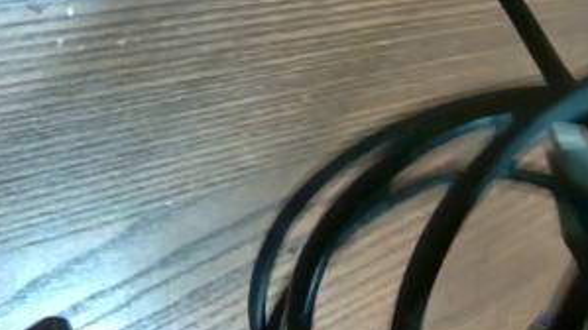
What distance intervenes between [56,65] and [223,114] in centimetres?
6.4

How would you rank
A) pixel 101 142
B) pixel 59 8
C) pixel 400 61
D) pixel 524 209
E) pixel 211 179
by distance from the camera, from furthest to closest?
pixel 524 209, pixel 400 61, pixel 211 179, pixel 101 142, pixel 59 8

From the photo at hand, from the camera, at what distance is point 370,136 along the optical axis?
11.23 inches

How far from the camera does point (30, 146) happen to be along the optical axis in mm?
217

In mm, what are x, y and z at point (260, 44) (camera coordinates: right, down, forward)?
(-13, -47, 246)

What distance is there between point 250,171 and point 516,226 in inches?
6.75

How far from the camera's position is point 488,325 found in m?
0.369

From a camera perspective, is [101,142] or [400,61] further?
[400,61]

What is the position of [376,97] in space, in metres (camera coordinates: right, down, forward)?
(0.037, -0.030, 0.280)

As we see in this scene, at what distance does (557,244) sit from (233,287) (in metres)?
0.208

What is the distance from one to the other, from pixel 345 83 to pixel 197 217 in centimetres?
8.2

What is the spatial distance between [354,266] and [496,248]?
3.73 inches

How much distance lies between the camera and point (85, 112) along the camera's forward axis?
0.728 feet

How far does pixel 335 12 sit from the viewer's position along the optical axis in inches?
10.12

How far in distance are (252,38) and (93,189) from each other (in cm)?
8.1

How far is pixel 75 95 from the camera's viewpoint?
0.219 meters

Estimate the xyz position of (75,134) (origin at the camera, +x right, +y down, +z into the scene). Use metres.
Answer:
(-0.075, -0.011, 0.223)

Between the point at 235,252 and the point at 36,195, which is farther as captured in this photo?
the point at 235,252

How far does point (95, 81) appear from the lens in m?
0.220

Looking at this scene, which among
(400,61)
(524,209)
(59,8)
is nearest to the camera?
(59,8)

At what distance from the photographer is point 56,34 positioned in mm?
210

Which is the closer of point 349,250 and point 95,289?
point 95,289

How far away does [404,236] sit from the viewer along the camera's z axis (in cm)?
31.5
